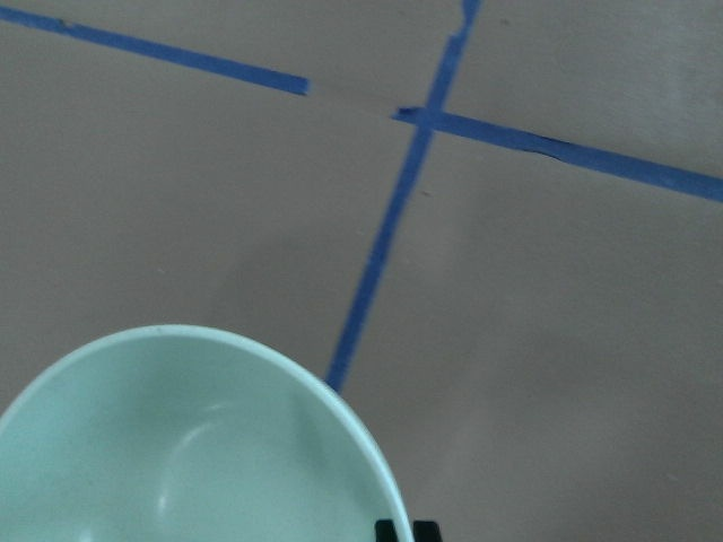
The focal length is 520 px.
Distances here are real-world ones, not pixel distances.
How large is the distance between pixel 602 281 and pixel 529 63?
111mm

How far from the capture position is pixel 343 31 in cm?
28.7

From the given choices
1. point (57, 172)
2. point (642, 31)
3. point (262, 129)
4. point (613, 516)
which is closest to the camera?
point (613, 516)

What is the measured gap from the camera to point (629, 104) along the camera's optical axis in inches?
9.37

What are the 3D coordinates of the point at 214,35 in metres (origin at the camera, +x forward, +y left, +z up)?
(0.313, 0.089, 0.140)

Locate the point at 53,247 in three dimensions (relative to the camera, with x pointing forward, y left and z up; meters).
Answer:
(0.325, 0.193, 0.013)

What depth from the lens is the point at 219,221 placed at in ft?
0.960

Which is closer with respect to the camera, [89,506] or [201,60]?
[89,506]

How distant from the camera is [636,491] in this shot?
21.4 cm

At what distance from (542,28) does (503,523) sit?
0.760 feet

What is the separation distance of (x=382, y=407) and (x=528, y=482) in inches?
2.83

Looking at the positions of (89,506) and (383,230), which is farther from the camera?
(383,230)

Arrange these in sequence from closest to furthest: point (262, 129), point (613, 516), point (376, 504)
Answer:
point (376, 504) → point (613, 516) → point (262, 129)

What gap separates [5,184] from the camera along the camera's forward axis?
1.134 feet

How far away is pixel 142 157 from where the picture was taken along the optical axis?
315mm

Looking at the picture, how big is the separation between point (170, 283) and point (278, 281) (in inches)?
2.66

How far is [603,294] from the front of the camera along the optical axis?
0.229 m

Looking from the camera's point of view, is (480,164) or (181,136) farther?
(181,136)

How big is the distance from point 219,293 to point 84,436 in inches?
4.31

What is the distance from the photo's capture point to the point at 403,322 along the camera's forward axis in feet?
0.832

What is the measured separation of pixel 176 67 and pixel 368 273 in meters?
0.180

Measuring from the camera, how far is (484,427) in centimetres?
23.5

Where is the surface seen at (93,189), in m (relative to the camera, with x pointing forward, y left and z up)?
(0.323, 0.167, 0.050)
